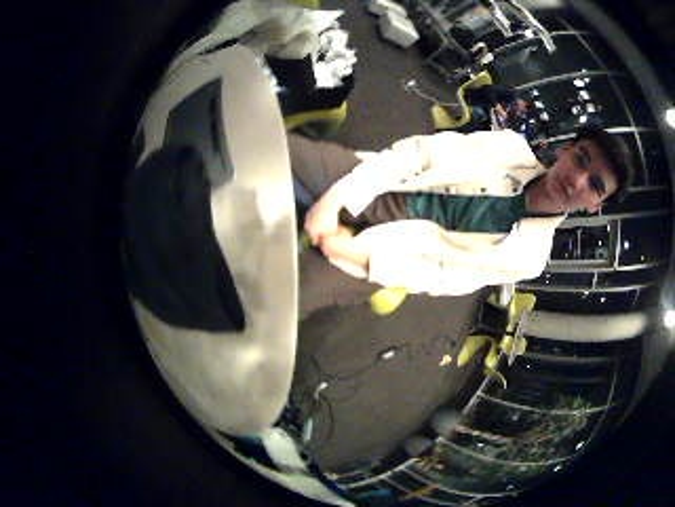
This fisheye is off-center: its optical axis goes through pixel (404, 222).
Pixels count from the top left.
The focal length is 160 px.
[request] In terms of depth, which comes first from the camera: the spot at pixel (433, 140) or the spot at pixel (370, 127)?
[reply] the spot at pixel (433, 140)
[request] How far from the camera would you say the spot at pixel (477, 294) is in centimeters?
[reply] 215.4 centimeters
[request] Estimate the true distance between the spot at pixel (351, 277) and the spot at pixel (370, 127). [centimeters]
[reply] 119.8 centimeters
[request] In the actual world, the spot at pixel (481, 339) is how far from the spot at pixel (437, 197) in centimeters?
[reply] 244.4 centimeters
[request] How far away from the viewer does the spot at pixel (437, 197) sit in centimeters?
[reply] 48.5 centimeters
